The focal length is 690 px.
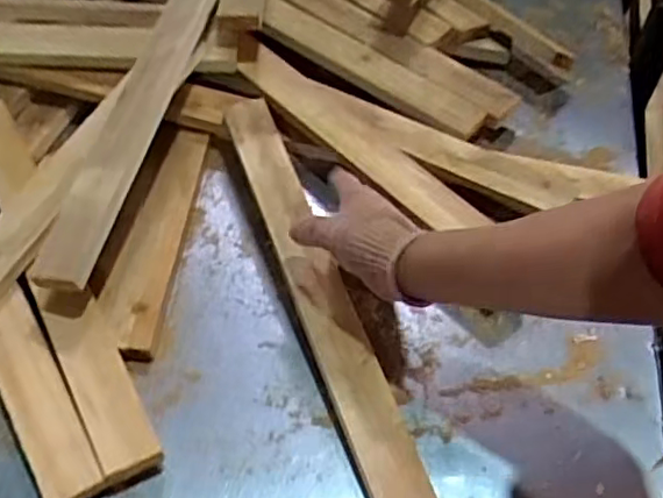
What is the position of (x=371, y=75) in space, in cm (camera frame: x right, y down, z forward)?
(5.1, -21.9, 90.9)

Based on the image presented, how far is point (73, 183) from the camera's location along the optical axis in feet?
2.236

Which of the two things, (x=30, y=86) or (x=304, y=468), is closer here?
(x=304, y=468)

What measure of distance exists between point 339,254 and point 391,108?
0.327m

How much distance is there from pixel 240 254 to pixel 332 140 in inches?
6.48

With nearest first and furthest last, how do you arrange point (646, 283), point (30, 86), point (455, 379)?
point (646, 283), point (455, 379), point (30, 86)

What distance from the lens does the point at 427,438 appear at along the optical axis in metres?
0.613

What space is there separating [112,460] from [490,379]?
0.350 m

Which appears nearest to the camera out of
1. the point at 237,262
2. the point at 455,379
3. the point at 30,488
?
the point at 30,488

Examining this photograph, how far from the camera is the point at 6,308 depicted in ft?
2.150

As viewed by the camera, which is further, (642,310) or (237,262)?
(237,262)

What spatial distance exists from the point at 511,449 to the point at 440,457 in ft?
0.211

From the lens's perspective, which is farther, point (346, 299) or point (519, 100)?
point (519, 100)

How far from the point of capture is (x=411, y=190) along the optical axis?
75.9cm

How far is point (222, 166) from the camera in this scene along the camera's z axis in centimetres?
85.9

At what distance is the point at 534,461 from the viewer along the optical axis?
597 millimetres

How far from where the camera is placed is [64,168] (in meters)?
0.711

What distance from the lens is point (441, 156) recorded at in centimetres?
81.1

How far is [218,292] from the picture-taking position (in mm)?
729

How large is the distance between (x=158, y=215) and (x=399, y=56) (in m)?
0.390

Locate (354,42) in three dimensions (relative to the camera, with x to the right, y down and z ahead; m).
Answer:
(0.030, -0.270, 0.948)

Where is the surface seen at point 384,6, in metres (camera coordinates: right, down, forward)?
(0.071, -0.320, 0.961)

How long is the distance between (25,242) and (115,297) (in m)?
0.098
